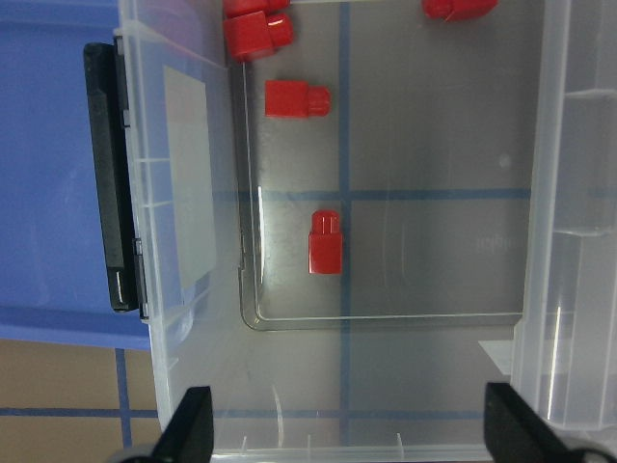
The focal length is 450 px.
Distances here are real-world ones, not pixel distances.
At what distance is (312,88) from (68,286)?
318mm

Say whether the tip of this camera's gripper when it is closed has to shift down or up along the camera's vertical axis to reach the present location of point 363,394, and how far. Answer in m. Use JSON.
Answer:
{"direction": "down", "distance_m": 0.115}

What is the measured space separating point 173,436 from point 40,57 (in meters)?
0.44

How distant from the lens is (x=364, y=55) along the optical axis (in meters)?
0.41

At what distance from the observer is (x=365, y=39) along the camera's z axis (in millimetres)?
412

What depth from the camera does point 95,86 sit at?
0.28 metres

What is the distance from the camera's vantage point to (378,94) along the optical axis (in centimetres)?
42.1

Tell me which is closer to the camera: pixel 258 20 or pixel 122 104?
pixel 122 104

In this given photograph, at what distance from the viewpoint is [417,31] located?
1.347ft

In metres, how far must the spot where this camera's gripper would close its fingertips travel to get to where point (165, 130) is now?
0.21

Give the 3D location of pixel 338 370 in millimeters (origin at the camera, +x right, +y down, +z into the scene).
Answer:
(29, 145, 472)

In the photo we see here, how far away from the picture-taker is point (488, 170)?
0.43 metres

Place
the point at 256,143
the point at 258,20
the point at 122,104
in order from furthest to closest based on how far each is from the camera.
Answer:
the point at 256,143, the point at 258,20, the point at 122,104

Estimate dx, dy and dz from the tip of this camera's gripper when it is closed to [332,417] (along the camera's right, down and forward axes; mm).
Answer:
(10, 140, 321)

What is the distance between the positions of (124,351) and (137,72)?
0.32 m

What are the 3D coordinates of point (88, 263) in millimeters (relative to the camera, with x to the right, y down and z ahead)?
(-227, 31, 456)

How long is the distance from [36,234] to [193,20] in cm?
27.5

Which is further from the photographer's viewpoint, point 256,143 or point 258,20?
point 256,143

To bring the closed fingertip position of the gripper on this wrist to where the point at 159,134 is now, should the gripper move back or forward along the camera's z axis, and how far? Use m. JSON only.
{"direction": "forward", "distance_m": 0.119}

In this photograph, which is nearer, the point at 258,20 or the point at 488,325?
the point at 258,20

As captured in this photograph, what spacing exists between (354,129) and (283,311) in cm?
19.5

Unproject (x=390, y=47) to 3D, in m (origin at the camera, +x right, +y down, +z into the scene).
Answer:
(0.074, -0.172, 0.413)

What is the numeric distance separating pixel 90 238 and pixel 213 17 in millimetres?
245

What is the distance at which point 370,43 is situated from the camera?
41.3 cm

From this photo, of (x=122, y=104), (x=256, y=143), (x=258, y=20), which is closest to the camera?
(x=122, y=104)

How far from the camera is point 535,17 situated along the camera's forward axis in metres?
0.41

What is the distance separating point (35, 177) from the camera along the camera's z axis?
17.39 inches
